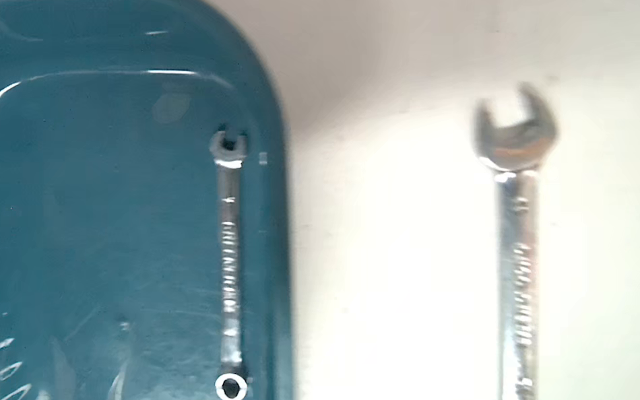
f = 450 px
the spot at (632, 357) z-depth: 207mm
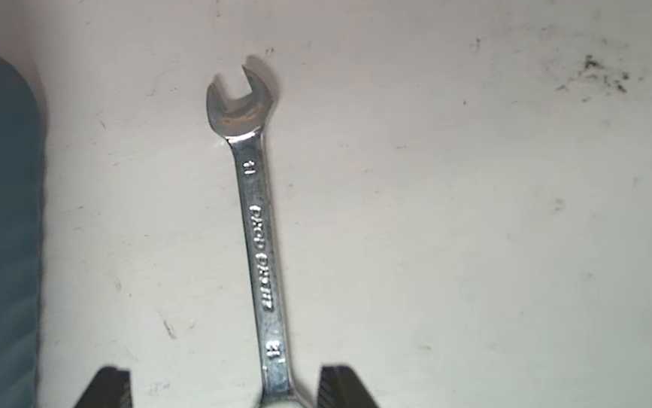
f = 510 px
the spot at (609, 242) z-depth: 216mm
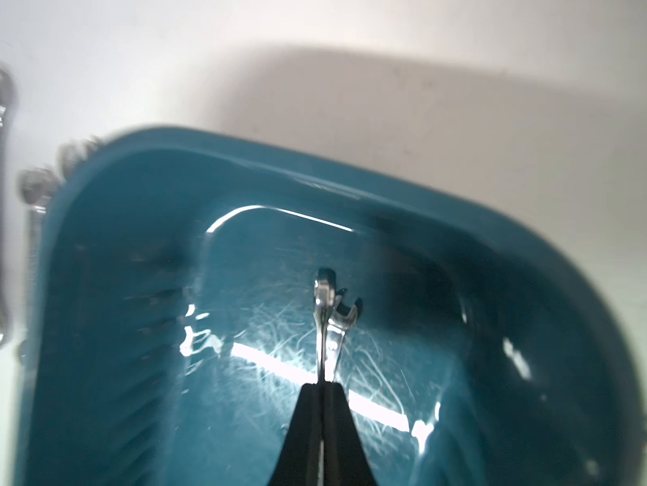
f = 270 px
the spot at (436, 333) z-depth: 124mm
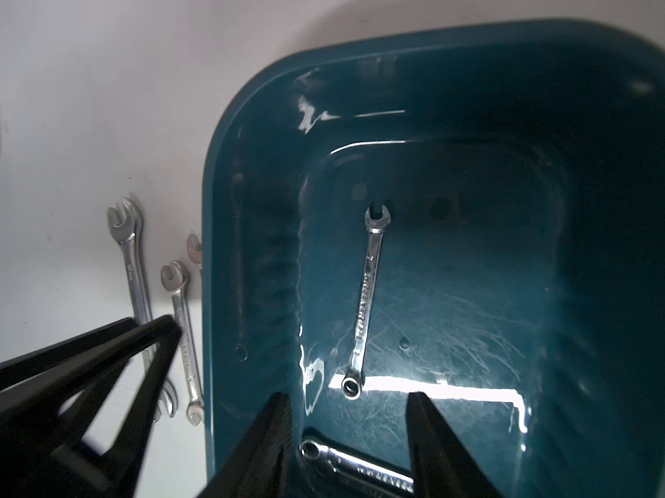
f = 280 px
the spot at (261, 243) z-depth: 150mm
